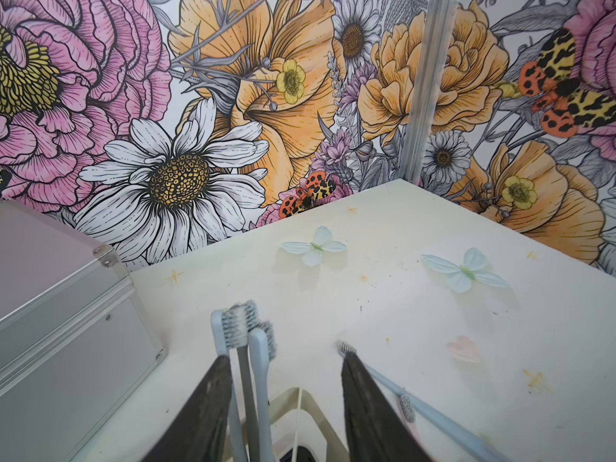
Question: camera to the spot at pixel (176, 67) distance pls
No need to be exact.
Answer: Depth: 36 centimetres.

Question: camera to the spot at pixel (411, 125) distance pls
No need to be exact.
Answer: Depth: 66 centimetres.

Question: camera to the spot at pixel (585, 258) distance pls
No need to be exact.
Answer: Depth: 49 centimetres.

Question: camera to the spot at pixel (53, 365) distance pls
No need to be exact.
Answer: Depth: 20 centimetres.

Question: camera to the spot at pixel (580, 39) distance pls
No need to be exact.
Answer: Depth: 41 centimetres.

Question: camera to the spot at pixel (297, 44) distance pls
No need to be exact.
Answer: Depth: 43 centimetres.

